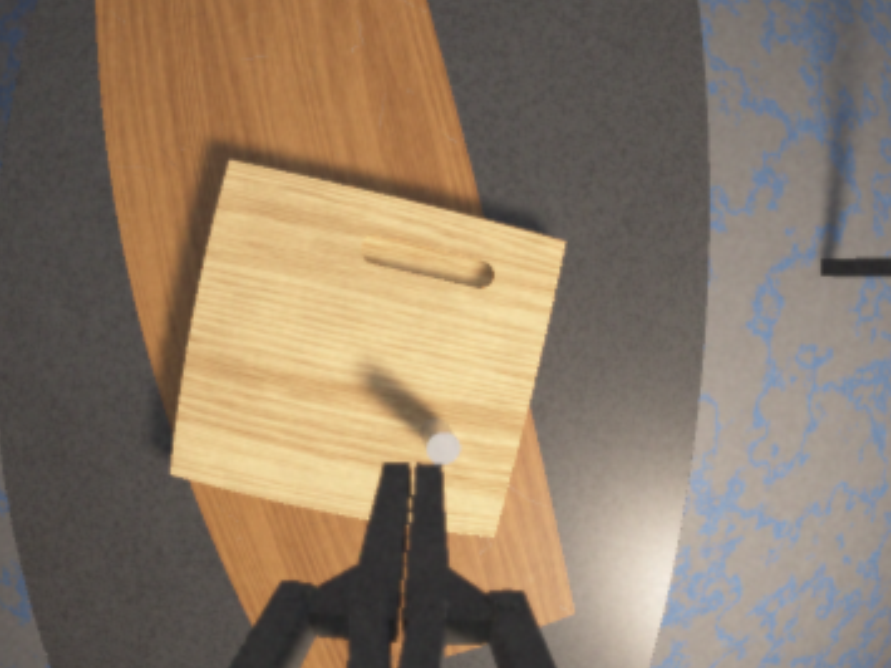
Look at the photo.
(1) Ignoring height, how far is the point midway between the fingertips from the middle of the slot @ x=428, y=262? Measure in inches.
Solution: 2.6 inches
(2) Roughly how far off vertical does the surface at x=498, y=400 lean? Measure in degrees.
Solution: 90°
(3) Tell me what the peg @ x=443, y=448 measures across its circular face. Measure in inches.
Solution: 0.7 inches
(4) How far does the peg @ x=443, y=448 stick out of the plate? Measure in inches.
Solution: 1.3 inches
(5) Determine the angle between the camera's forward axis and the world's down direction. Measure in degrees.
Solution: 10°
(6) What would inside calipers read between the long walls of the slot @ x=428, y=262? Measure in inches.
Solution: 0.7 inches
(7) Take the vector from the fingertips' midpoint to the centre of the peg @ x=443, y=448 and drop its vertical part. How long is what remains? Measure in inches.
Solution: 2.1 inches
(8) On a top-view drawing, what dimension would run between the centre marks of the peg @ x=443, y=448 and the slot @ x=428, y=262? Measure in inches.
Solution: 4.1 inches
